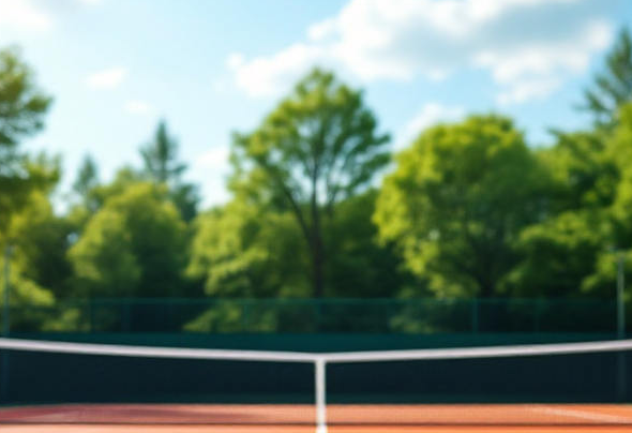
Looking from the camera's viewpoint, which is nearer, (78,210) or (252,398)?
(252,398)

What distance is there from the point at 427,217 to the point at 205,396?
61.3ft

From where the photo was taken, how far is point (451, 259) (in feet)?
149

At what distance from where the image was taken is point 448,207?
152 feet

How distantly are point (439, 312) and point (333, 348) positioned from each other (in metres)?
4.91

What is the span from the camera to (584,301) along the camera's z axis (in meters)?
36.2

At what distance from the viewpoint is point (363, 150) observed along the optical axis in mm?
52066

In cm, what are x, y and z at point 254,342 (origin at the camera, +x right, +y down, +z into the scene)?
(-267, 547, 3493)

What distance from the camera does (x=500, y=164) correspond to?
4633 cm

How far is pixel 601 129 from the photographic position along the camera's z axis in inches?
2241

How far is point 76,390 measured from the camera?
106ft

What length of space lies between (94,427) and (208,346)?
17.7 m

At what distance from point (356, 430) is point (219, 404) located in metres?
15.6

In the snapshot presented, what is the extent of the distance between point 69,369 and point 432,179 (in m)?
23.1

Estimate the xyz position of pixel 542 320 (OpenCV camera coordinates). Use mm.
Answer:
(10168, 4712, 36346)

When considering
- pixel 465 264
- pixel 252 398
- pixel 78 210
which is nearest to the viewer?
pixel 252 398

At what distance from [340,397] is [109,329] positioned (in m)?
10.7

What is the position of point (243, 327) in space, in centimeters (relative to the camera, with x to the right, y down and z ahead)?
(-315, 485, 3516)

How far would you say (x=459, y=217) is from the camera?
46082mm

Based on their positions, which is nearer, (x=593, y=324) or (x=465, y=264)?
(x=593, y=324)

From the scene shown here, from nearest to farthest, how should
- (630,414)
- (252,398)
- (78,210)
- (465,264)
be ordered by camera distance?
(630,414) → (252,398) → (465,264) → (78,210)

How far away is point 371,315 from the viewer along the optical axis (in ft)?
117

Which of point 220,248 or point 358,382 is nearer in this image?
point 358,382
